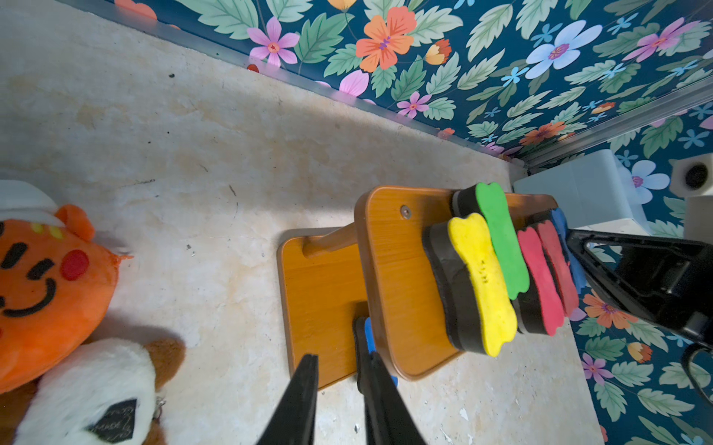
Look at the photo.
How far must the arm move sideways so the gripper is aligned with the orange plush toy at pixel <58, 272>, in mm? No need to be exact. Return JSON. Positive means right.
Answer: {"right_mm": -151}
By how much should the gripper move forward to bring its tips level with the orange plush toy at pixel <58, 272>, in mm? No need to be exact. Return JSON.
Answer: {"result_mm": 43}
by how far is the orange plush toy at pixel <58, 272> above or below the gripper axis in the wrist cam image
Report lengths in mm. No need to be exact. Return JSON. Positive means down.
Answer: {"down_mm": -8}
